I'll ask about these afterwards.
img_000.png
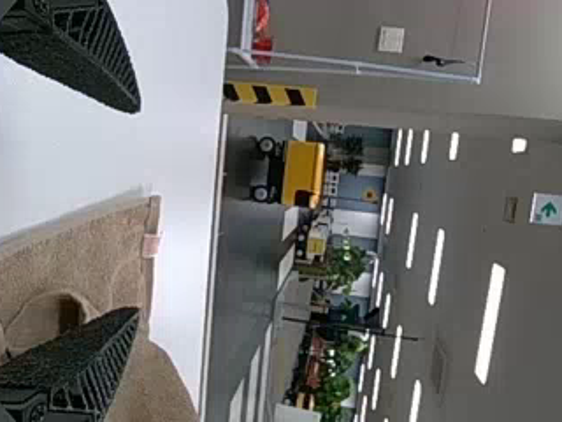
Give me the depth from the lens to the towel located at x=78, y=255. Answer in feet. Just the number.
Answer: 1.0
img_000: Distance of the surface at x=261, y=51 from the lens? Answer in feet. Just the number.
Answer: 5.7
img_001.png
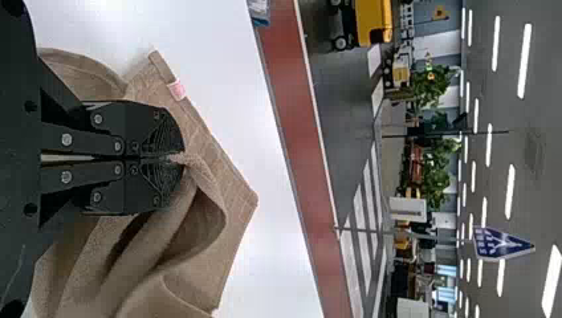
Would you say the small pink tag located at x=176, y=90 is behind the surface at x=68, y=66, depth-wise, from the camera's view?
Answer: yes
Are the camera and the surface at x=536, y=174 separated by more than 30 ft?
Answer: no
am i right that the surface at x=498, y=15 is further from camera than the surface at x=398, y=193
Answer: no
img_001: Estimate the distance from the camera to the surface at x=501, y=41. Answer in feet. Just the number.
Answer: 21.6
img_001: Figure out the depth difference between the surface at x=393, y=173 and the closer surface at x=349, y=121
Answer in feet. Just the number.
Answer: 15.3
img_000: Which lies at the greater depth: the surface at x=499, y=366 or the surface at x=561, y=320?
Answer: surface at x=499, y=366
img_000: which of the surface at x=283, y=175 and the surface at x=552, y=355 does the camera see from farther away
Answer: surface at x=283, y=175
